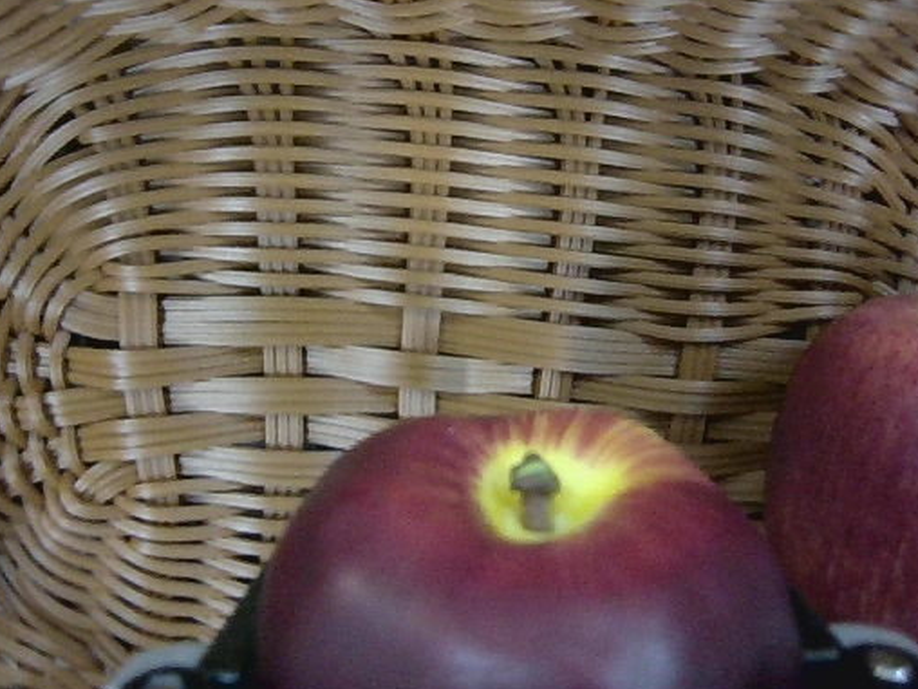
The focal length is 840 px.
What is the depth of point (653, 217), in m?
0.197
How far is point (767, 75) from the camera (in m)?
0.196
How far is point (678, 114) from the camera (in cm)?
19.7
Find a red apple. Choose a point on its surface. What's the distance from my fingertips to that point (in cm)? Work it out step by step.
Where the fingertips would meet: at (504, 568), depth ≈ 16.0 cm
Red apple: at (533, 556), depth ≈ 11.1 cm
Forward = object depth − fingertip depth = 11.1 − 16.0 = -4.9 cm
Right of the fingertips ≈ 0.0 cm
Down from the fingertips ≈ -1.9 cm
Total distance = √(forward² + right² + down²) = √((-4.9)² + 0.0² + (-1.9)²) = 5.3 cm
